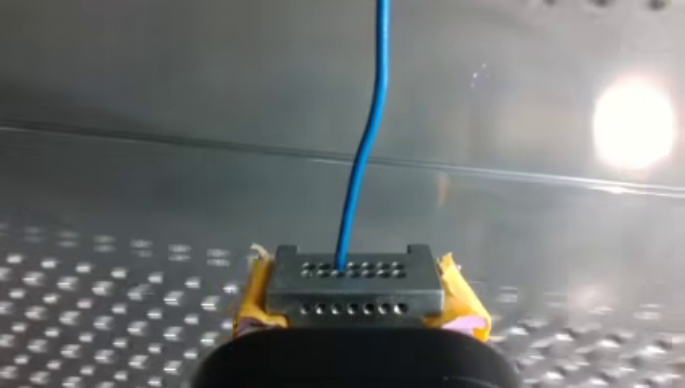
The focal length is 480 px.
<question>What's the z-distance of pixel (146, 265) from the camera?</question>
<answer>0.247 metres</answer>
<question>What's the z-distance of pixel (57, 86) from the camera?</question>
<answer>0.230 metres</answer>
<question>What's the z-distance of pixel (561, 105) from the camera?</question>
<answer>0.199 metres</answer>
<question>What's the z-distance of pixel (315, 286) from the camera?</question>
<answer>0.111 metres</answer>
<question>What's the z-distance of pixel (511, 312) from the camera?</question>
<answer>0.224 metres</answer>
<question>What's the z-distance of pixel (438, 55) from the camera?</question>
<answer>0.201 metres</answer>
